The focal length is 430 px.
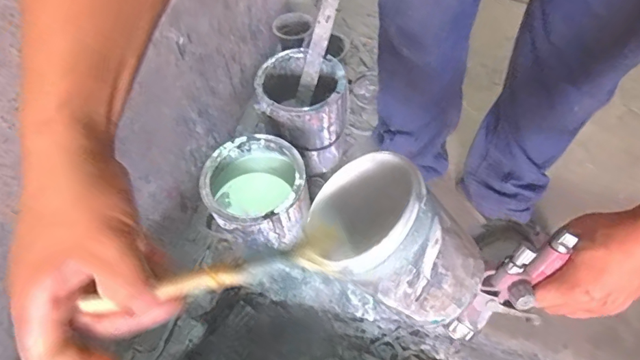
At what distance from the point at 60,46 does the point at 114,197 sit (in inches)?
3.45

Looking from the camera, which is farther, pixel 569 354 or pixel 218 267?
pixel 569 354

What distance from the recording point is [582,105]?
61.5 centimetres

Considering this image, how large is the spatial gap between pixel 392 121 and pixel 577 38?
0.303m

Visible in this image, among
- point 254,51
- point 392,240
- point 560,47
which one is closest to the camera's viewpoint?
point 392,240

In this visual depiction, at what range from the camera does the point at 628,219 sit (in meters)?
0.338

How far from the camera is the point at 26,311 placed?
22.3 cm

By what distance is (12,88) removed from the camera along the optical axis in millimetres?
427

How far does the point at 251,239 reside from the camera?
0.704 meters

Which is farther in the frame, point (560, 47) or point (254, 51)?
point (254, 51)

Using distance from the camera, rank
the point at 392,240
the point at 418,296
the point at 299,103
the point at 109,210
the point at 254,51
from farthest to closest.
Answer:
the point at 254,51, the point at 299,103, the point at 418,296, the point at 392,240, the point at 109,210

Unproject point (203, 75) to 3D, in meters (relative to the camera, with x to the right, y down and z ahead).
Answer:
(-0.217, -0.194, 0.818)

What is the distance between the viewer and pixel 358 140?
37.89 inches

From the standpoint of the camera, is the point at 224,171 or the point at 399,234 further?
the point at 224,171

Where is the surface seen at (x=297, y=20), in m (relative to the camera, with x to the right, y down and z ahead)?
(-0.054, -0.376, 1.031)

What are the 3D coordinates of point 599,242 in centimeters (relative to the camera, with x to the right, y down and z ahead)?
(22.7, 5.1, 34.5)

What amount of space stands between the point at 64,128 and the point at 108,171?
0.031m

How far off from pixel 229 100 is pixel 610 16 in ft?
2.251

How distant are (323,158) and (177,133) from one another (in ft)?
0.935

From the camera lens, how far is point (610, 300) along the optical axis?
348 millimetres

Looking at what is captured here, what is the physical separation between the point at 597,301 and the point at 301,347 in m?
0.740

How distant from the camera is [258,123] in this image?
3.349 feet

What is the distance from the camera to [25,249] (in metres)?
0.225
